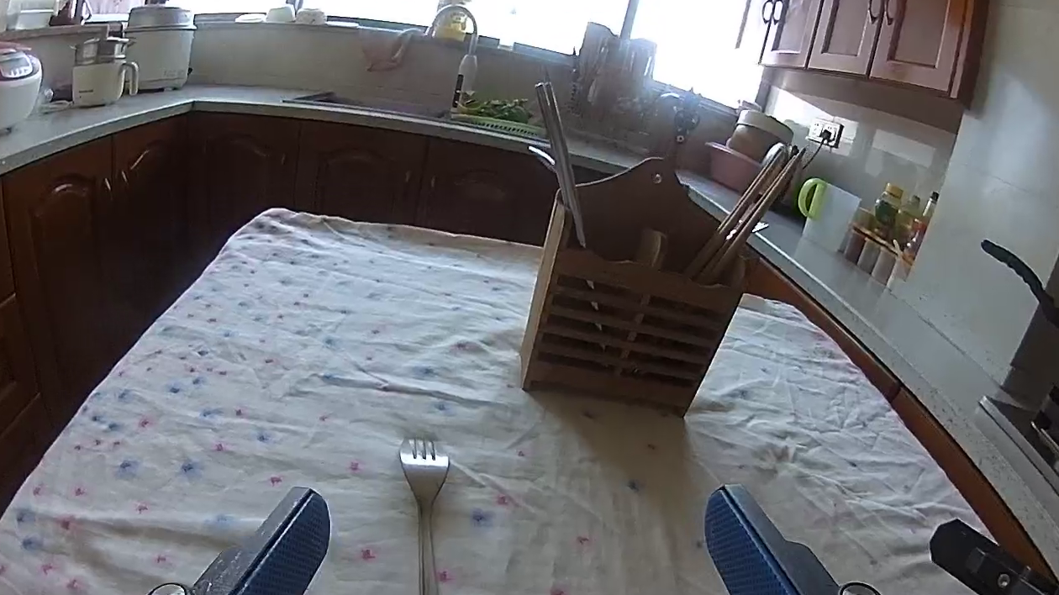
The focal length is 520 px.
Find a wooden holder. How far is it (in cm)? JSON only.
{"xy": [632, 333], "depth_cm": 37.4}
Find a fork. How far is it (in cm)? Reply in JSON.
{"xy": [422, 462], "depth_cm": 28.5}
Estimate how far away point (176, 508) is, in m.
0.220
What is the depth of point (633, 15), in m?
1.702
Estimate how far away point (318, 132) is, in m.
1.218
